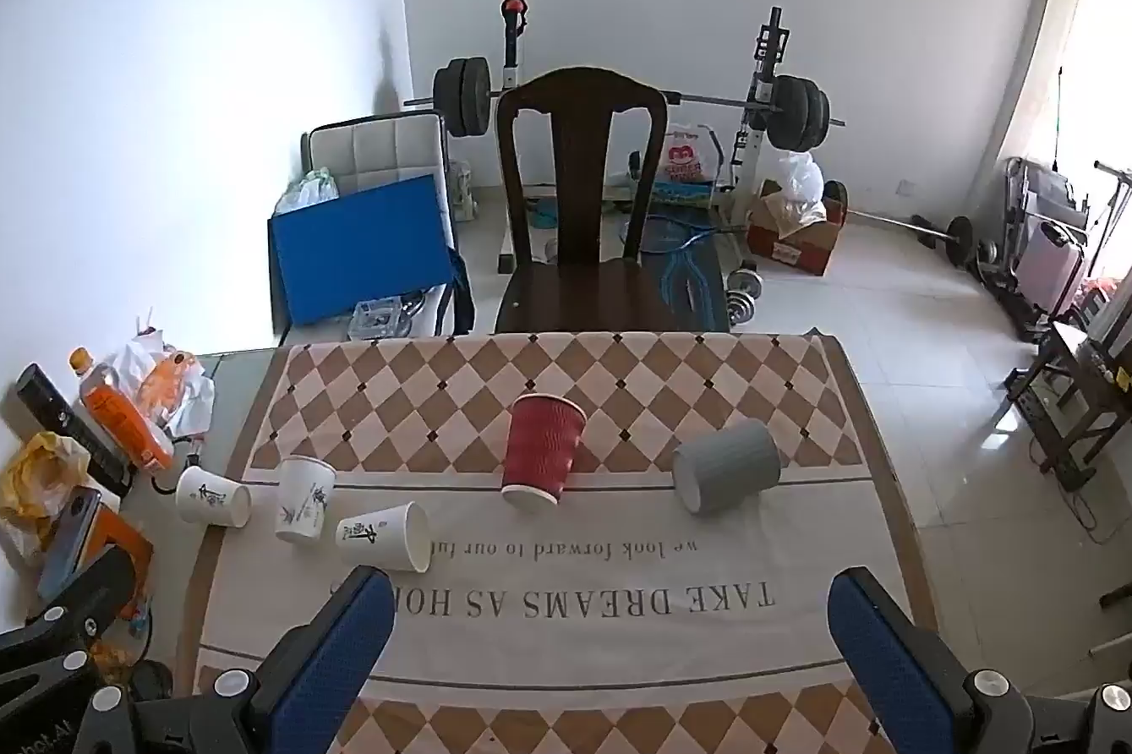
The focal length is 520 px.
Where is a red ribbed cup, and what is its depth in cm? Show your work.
Position in the image: (546, 424)
Opposite edges: (536, 509), (551, 396)
Span in pixels = sqrt((551 - 536)^2 + (509 - 396)^2) = 114 px
Physical span ≈ 12.5 cm
Depth = focal length * physical span / span in pixels = 520 * 12.5 / 114 = 57.0 cm
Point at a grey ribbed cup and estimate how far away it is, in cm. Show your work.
Position in the image: (724, 467)
Opposite edges: (714, 433), (738, 502)
Span in pixels = sqrt((738 - 714)^2 + (502 - 433)^2) = 73 px
Physical span ≈ 8.2 cm
Depth = focal length * physical span / span in pixels = 520 * 8.2 / 73 = 58.4 cm
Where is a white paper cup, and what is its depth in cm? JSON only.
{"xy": [307, 478], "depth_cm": 52.2}
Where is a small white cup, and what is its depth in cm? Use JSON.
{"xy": [391, 539], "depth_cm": 48.4}
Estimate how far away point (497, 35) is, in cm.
176.5
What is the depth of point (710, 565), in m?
0.56
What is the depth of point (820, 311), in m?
2.00
